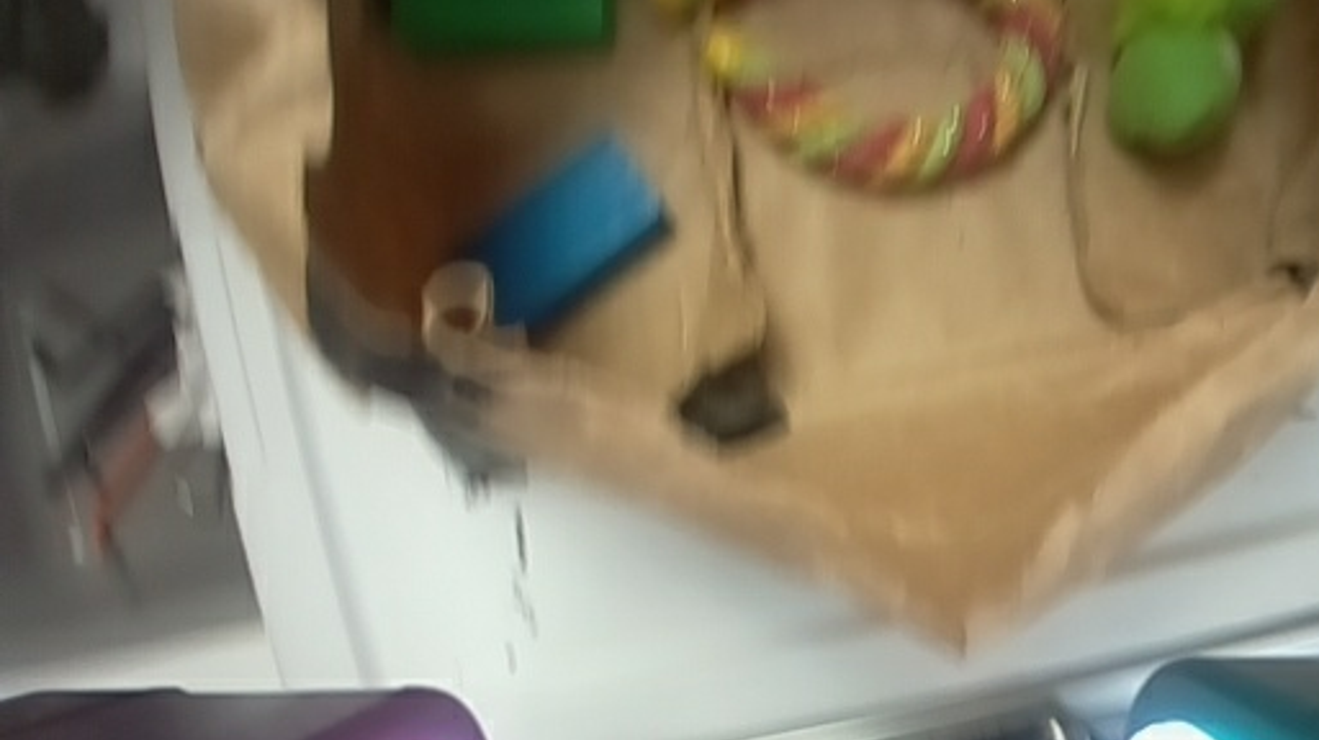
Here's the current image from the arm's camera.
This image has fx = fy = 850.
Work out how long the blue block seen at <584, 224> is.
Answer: Approximately 6 cm
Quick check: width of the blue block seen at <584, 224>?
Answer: Approximately 4 cm
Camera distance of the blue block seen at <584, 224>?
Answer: Approximately 27 cm
